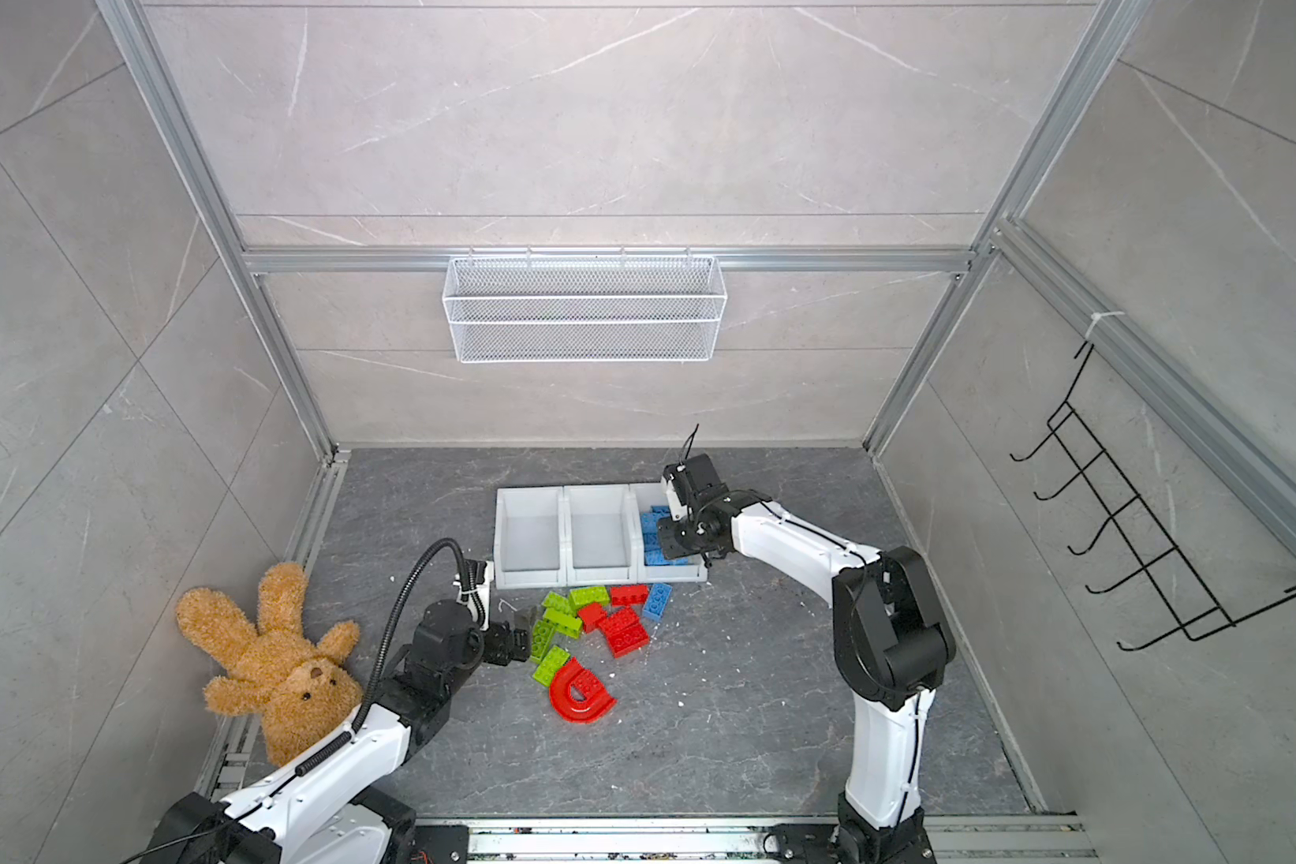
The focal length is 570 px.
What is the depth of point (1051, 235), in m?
0.828
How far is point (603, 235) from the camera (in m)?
0.918
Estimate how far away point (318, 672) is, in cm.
81.5
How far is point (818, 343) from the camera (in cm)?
108.1
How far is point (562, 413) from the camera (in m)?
1.200
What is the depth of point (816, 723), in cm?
86.6
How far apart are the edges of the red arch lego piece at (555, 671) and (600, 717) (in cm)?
9.7
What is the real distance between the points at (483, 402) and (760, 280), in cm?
57.1
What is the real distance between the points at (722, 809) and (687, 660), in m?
0.217
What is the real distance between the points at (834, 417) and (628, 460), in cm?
45.1
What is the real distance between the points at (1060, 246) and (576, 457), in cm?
84.1
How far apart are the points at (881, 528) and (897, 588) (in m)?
0.580
